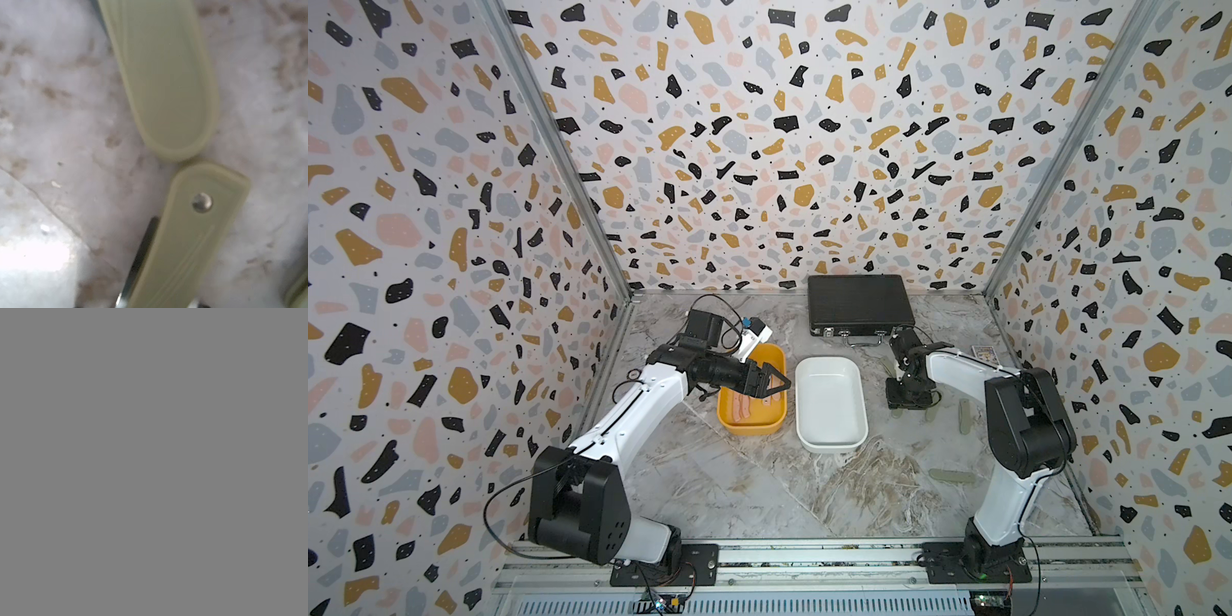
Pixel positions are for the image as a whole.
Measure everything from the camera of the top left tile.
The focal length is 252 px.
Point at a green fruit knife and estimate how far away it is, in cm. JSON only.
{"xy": [175, 265], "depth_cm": 7.8}
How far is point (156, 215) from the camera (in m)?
0.08
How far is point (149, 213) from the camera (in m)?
0.08
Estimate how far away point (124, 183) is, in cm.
8.0
